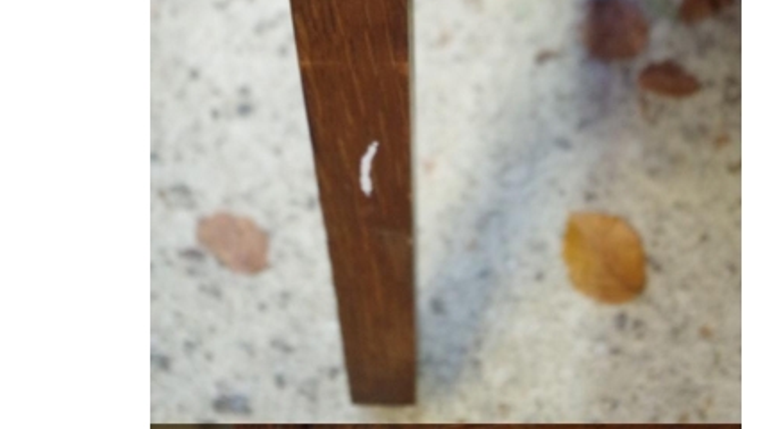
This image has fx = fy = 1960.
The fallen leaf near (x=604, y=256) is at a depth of 0.986 m.
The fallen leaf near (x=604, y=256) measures 0.040 m across.
